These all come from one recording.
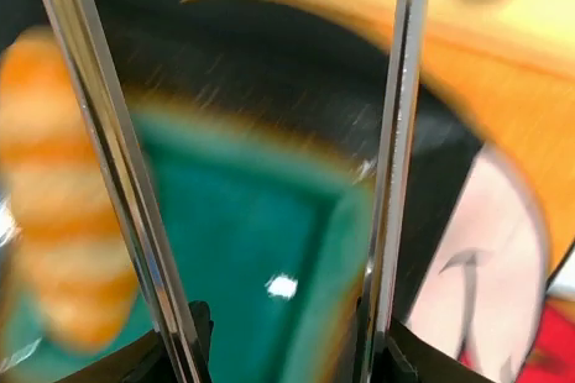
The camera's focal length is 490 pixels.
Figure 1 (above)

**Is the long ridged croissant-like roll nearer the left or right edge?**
left

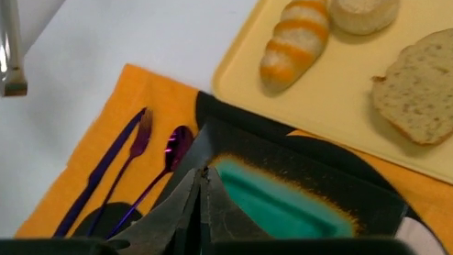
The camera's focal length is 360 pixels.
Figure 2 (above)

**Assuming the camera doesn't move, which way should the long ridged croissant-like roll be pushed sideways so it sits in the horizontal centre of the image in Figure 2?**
left

